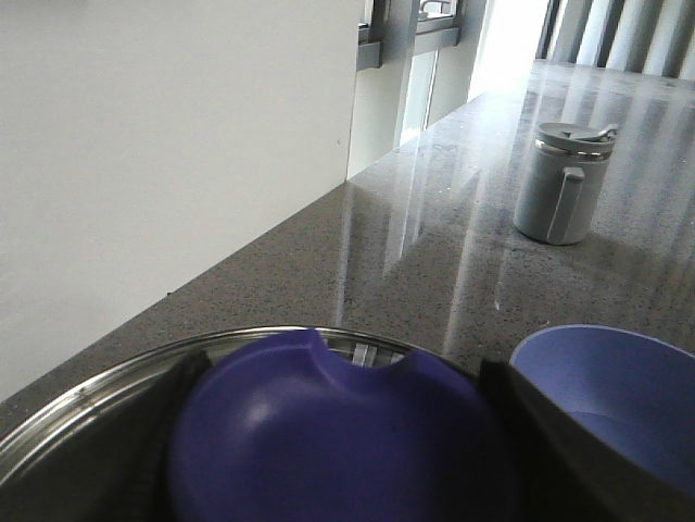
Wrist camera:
**Question:** Is the blue bowl located at (290,434) found to the left or right of the grey cup in this wrist-cam image?
[A] left
[B] right
**Answer:** [A]

**Question:** Suppose the grey cup doesn't move. Would the blue bowl located at (290,434) have to travel farther from the camera or closer to the camera to reach it?
[A] farther
[B] closer
**Answer:** [A]

**Question:** Up or down in the image: which way must the grey cup move to reach the blue bowl located at (290,434)?
[A] down
[B] up
**Answer:** [A]

